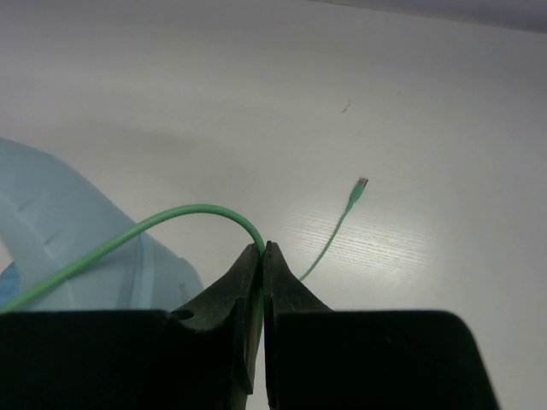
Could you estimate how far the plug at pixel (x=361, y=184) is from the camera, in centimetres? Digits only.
42.9

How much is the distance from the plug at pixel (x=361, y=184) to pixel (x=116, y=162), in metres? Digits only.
0.322

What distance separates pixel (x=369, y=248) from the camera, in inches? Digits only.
15.9

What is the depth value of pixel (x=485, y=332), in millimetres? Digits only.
372

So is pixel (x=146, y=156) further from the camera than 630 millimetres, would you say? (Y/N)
N

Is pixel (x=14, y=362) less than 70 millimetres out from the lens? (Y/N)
Y

